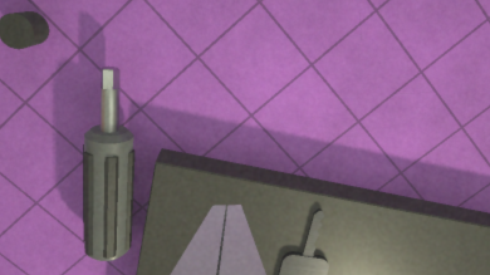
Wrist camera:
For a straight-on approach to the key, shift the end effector 0.04 m right and 0.08 m down.
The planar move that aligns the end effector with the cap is 0.10 m left and 0.06 m up.
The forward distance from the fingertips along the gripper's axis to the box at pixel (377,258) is 0.08 m.
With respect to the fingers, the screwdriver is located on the left.
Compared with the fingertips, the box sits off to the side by 0.08 m right.
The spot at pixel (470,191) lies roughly 0.18 m from the fingertips.
